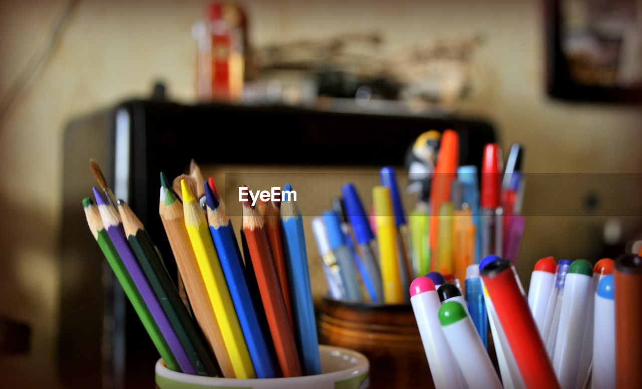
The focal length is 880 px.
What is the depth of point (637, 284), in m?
0.289
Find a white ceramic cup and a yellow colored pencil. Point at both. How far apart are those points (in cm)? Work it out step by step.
White ceramic cup: pixel (329, 377), depth ≈ 35.4 cm
Yellow colored pencil: pixel (217, 285), depth ≈ 35.4 cm
Difference across the image ≈ 5.9 cm
Depth difference = 35.4 − 35.4 = 0.0 cm
Total distance = √(difference across the image² + depth difference²) = √(5.9² + 0.0²) = 5.9 cm
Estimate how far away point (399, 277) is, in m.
0.467
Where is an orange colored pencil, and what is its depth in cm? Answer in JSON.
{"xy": [271, 292], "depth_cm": 35.6}
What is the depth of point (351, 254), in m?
0.480
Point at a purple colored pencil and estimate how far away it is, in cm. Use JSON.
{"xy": [141, 281], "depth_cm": 35.2}
